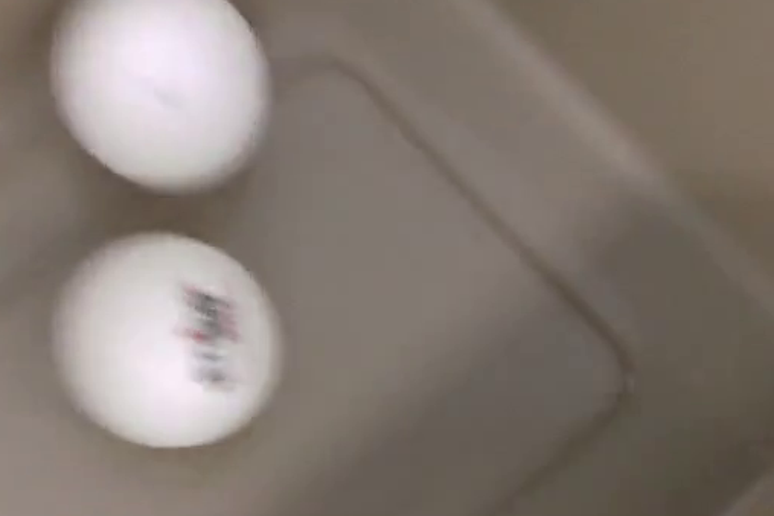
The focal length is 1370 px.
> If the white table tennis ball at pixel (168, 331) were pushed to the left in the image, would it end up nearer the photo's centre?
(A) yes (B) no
(B)
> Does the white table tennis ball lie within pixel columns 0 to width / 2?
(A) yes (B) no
(A)
